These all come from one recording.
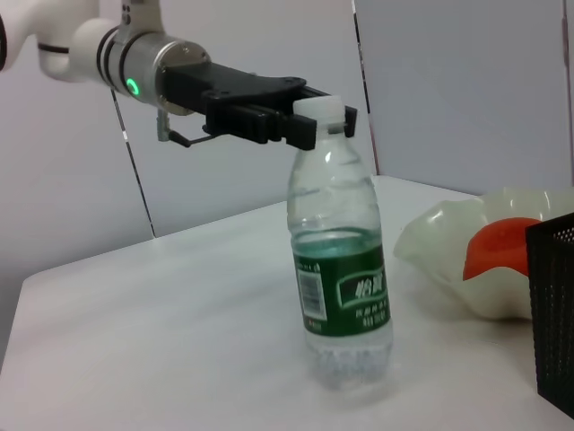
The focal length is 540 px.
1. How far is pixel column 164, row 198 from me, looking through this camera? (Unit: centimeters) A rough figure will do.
~86 cm
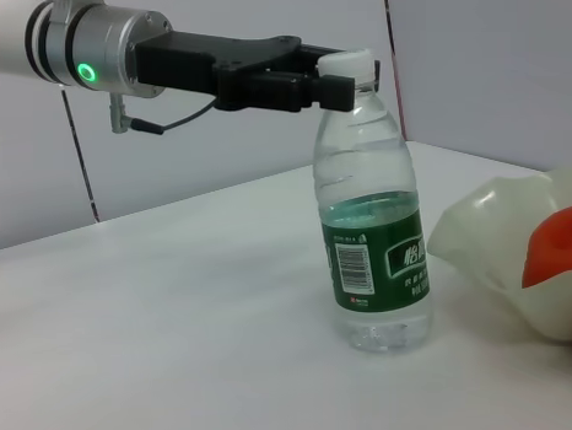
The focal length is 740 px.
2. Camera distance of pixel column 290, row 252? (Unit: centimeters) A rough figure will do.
~65 cm
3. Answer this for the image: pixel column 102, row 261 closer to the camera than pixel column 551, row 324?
No
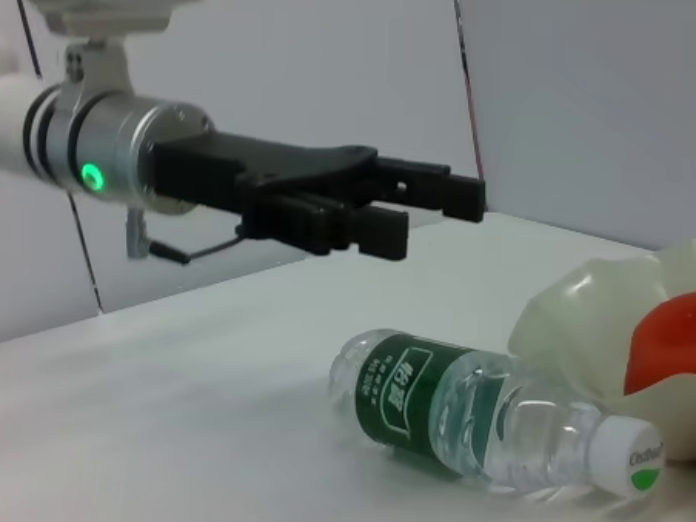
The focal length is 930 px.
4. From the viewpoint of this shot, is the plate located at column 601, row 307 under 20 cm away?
No
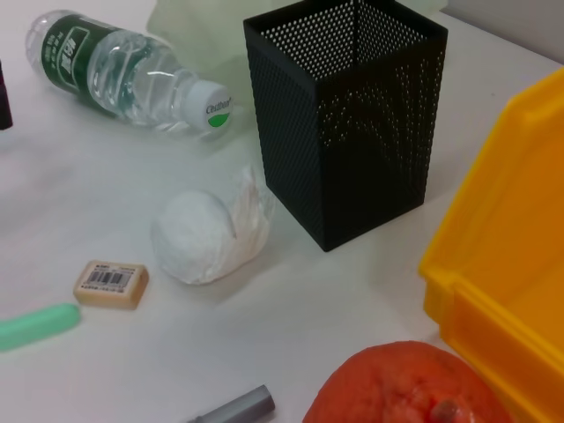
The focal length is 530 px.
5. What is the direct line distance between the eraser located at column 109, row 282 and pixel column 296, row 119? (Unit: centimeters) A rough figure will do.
~13 cm
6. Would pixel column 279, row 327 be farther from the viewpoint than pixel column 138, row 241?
No
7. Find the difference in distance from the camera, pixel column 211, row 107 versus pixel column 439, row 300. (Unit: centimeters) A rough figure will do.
~13 cm
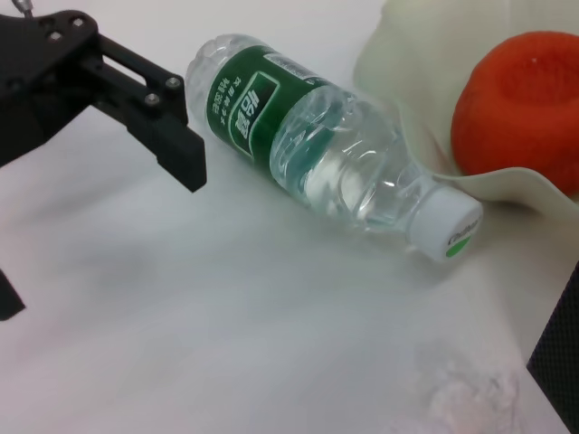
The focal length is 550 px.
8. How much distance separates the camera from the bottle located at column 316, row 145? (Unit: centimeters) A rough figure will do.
~26 cm
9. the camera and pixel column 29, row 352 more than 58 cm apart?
No
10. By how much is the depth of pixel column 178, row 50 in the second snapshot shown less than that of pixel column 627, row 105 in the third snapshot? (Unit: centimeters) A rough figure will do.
30 cm
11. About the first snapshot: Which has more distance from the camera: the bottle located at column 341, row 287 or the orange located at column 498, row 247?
The orange
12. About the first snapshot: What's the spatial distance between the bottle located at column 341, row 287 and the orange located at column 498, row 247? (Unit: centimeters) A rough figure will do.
~16 cm
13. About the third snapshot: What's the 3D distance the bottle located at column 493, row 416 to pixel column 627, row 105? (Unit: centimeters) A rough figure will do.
~40 cm
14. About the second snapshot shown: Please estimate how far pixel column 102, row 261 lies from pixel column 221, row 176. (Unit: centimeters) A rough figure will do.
~23 cm
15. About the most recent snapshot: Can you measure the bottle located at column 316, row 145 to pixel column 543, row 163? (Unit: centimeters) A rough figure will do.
~10 cm
